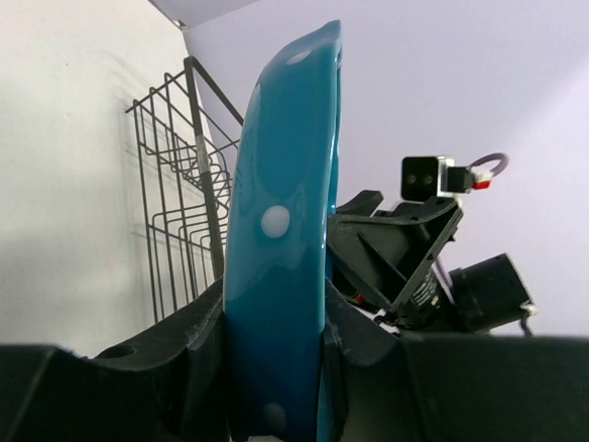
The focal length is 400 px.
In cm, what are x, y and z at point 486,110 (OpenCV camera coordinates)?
(37.3, -21.4, 76.8)

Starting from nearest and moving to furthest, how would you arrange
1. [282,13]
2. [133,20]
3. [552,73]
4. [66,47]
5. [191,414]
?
[191,414]
[66,47]
[133,20]
[552,73]
[282,13]

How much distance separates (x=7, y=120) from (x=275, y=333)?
1.142ft

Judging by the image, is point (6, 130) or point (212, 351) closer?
point (212, 351)

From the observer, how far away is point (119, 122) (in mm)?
487

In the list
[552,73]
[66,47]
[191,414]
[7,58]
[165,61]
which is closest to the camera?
[191,414]

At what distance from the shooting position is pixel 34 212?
323 mm

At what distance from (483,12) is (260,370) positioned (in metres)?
0.882

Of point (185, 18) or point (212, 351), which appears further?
point (185, 18)

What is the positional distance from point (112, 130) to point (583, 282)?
2.763 feet

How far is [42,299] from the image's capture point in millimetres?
306

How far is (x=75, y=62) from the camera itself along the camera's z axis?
1.422 ft

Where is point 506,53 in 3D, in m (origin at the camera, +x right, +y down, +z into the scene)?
(0.405, -0.318, 0.757)

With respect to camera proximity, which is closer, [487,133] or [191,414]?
[191,414]

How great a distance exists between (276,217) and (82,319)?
319mm

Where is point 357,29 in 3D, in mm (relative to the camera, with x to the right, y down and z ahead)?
(128, -389, 810)

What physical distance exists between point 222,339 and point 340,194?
2.473 ft

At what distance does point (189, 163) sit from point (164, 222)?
0.559 feet

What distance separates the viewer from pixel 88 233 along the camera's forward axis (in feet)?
1.237

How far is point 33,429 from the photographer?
31mm

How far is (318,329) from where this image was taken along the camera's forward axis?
8.9cm

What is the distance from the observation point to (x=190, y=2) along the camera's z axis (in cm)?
79.3

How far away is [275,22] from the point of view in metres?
0.841
